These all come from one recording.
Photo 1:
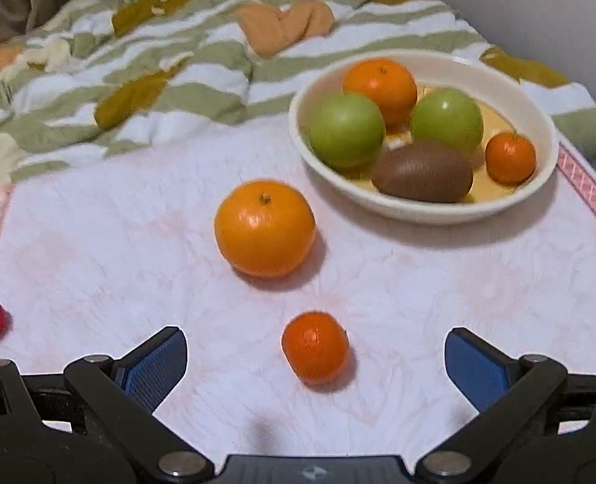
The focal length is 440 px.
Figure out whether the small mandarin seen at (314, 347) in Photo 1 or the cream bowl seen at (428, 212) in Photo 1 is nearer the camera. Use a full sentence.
In the depth comparison of the cream bowl seen at (428, 212) in Photo 1 and the small mandarin seen at (314, 347) in Photo 1, the closer one is the small mandarin.

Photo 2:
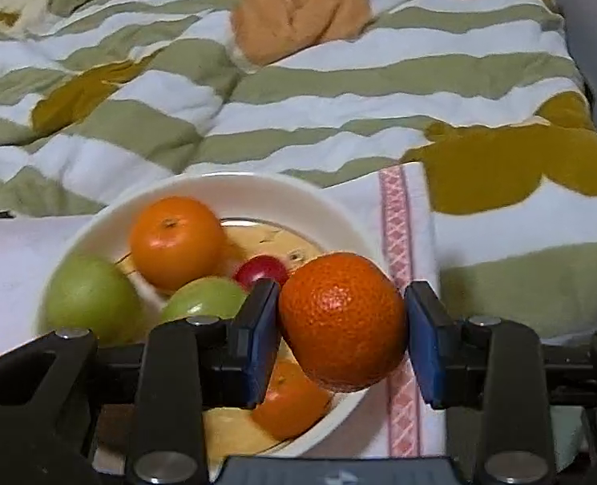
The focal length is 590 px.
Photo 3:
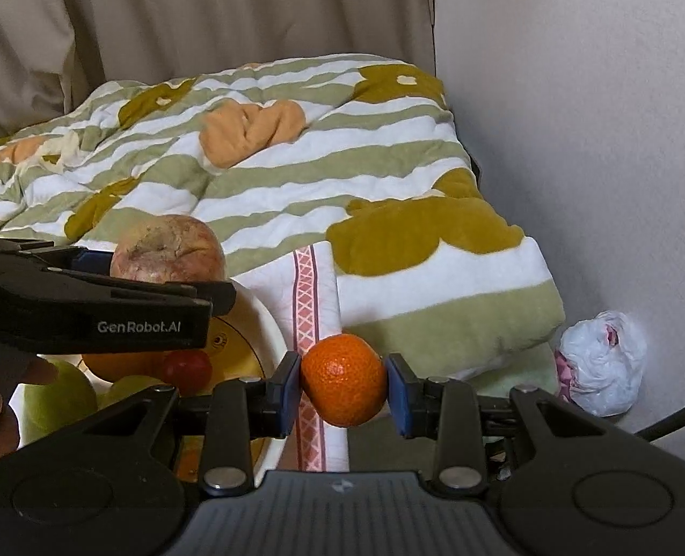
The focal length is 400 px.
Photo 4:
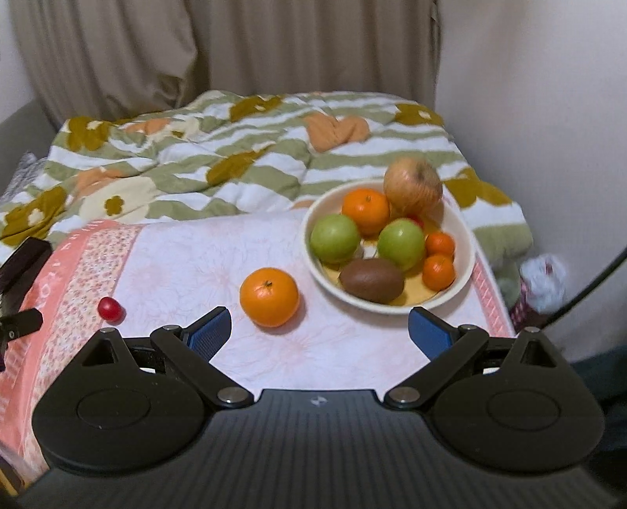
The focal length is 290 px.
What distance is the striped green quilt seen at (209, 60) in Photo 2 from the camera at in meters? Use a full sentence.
From the lens, the striped green quilt seen at (209, 60) in Photo 2 is about 0.79 metres away.

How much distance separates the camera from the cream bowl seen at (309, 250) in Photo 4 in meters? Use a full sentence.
The depth of the cream bowl seen at (309, 250) in Photo 4 is 0.31 metres.

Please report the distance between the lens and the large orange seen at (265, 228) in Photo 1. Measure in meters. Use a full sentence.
By my estimate, the large orange seen at (265, 228) in Photo 1 is 0.24 metres from the camera.

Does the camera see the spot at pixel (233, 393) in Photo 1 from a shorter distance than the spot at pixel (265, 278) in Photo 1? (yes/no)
Yes

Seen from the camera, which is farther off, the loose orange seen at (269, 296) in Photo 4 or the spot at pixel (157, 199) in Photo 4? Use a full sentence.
Measured from the camera, the farther of the loose orange seen at (269, 296) in Photo 4 and the spot at pixel (157, 199) in Photo 4 is the spot at pixel (157, 199) in Photo 4.

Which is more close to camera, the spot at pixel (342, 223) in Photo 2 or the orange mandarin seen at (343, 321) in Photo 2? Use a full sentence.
Between the orange mandarin seen at (343, 321) in Photo 2 and the spot at pixel (342, 223) in Photo 2, the nearer to the camera turns out to be the orange mandarin seen at (343, 321) in Photo 2.

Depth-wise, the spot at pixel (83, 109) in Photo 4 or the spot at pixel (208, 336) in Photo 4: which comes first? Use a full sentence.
In the comparison between the spot at pixel (83, 109) in Photo 4 and the spot at pixel (208, 336) in Photo 4, the closer to the camera is the spot at pixel (208, 336) in Photo 4.

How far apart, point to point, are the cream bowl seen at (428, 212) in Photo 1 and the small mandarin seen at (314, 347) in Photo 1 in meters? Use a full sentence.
The small mandarin seen at (314, 347) in Photo 1 lies at a distance from the cream bowl seen at (428, 212) in Photo 1 of about 0.10 metres.

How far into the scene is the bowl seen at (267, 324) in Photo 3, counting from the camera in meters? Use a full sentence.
The bowl seen at (267, 324) in Photo 3 is at a depth of 0.24 metres.

